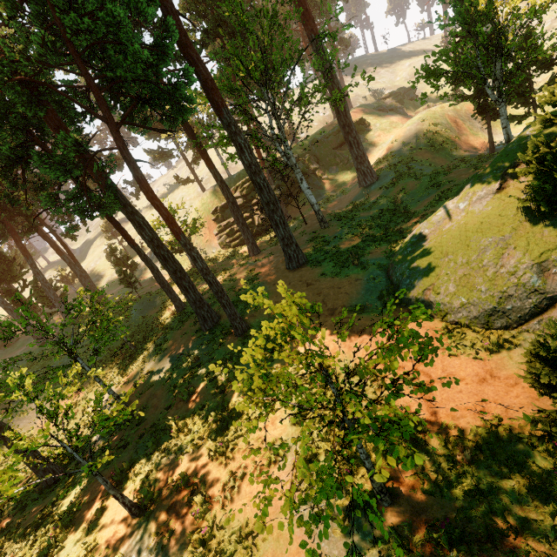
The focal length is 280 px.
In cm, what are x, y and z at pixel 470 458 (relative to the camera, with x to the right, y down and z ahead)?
(438, 410, 636)

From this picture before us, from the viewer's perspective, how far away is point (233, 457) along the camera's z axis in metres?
8.76

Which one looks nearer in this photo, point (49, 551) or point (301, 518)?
point (301, 518)

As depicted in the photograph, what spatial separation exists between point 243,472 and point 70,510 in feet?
24.2

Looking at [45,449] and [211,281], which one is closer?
[211,281]

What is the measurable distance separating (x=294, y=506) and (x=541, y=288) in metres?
9.33

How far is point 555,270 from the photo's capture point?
8109mm

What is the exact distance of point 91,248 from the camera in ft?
217

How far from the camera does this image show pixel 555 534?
194 inches

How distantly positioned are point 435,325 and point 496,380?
2804mm

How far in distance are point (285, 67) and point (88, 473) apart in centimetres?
2341

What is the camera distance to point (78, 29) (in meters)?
10.7

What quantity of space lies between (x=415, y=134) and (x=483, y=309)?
29.6 metres

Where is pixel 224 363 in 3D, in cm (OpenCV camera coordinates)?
(-262, 409, 1342)

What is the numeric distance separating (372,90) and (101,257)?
71.4 metres

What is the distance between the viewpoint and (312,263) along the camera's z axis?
750 inches

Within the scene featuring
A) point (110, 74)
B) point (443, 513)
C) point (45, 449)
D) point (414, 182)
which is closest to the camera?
point (443, 513)

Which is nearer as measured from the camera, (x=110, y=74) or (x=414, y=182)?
(x=110, y=74)

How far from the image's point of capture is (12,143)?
18953 millimetres

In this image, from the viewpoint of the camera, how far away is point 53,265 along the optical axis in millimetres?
70938

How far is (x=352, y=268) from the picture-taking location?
1605cm

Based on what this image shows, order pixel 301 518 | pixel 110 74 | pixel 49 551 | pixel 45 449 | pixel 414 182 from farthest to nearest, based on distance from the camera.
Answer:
pixel 414 182 → pixel 45 449 → pixel 110 74 → pixel 49 551 → pixel 301 518

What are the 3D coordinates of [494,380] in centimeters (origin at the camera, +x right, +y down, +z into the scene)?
(607, 287, 782)
